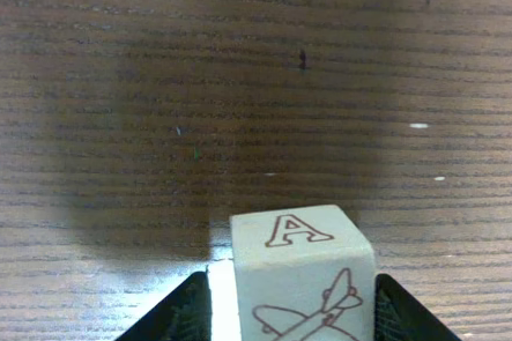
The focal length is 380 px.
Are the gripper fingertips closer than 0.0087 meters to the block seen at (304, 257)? no
